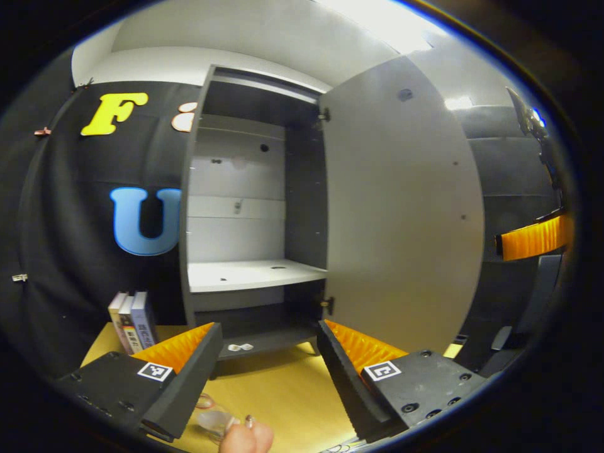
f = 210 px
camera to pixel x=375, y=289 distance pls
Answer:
40.0 centimeters.
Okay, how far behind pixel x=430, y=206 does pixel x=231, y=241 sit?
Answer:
34.5 centimeters.
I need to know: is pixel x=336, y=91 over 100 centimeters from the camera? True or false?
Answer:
False.
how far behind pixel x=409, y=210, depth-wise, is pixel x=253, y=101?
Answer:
16.9 centimeters.
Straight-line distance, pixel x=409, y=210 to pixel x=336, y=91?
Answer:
45.3 centimeters.
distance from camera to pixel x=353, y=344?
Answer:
10.4 centimeters.
